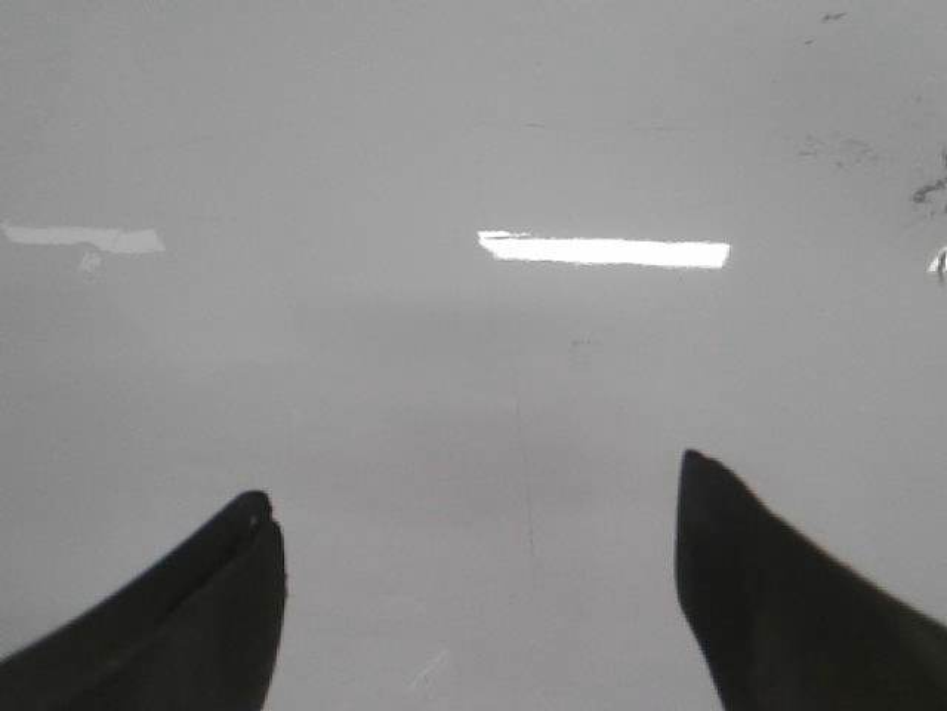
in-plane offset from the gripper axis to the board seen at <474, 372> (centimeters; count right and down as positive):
[-0.2, 6.5]
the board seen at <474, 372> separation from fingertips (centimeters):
22.8
